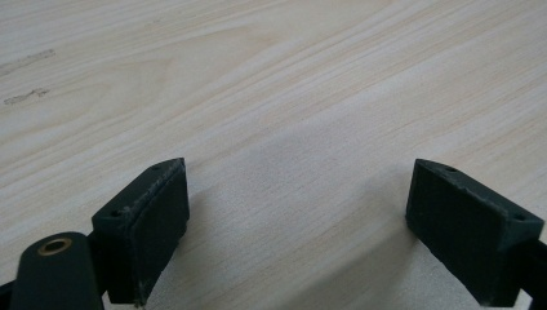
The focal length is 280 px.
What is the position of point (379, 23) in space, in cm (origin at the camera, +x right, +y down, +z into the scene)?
(6.1, -7.6, 16.0)

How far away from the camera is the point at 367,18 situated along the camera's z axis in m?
0.162

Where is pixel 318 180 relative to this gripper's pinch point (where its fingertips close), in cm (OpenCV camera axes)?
(0.9, 0.3, 0.5)

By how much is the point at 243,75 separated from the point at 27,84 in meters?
0.109

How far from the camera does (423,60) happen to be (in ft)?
0.486

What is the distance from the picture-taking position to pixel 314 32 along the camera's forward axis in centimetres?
15.7

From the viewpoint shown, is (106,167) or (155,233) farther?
(106,167)

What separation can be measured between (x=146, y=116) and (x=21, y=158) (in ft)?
0.183

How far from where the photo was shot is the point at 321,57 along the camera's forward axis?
0.148 meters

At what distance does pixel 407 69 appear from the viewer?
14.5 cm

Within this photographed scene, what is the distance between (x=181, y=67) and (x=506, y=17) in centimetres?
18.9

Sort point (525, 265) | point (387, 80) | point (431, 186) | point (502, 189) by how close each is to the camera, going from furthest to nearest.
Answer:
point (387, 80)
point (502, 189)
point (431, 186)
point (525, 265)

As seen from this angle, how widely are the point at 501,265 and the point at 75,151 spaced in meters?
0.154

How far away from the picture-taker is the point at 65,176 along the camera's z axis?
0.119 meters

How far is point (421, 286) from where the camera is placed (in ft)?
0.330

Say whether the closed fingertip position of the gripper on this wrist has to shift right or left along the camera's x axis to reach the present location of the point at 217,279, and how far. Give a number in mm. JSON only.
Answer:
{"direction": "left", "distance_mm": 30}

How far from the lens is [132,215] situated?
0.064 meters

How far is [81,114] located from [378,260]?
5.77 inches

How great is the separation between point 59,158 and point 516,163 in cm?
20.1

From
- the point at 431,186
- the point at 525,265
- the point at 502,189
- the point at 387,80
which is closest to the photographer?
the point at 525,265

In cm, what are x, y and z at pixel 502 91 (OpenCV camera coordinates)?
(11.5, -3.2, 13.9)

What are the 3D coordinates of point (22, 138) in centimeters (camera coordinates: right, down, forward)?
(-11.5, -0.8, 12.7)

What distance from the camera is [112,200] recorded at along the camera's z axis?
6.8 cm

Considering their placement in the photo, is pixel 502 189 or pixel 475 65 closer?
pixel 502 189

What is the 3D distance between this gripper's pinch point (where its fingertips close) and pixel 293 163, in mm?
9

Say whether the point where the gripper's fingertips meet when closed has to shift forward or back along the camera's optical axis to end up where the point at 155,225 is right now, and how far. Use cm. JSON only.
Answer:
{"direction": "back", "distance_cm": 4.1}

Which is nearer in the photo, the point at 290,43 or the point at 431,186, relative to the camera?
the point at 431,186
